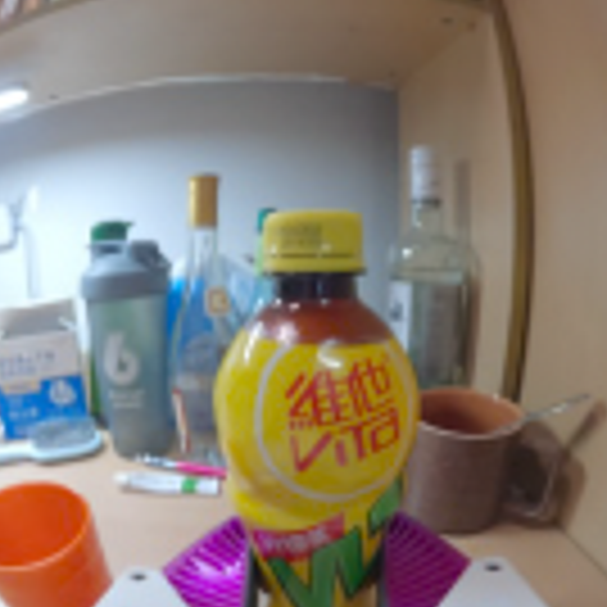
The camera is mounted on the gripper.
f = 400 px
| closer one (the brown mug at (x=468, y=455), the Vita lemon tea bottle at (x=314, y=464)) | Vita lemon tea bottle |
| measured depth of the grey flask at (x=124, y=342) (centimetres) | 34.5 |
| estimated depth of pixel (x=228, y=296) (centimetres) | 36.5 |
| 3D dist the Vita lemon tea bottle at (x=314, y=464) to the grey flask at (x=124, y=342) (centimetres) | 31.1 |
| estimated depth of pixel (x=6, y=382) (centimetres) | 36.6 |
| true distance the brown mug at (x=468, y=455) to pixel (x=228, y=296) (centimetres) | 24.7 |
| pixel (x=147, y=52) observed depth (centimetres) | 39.5 |
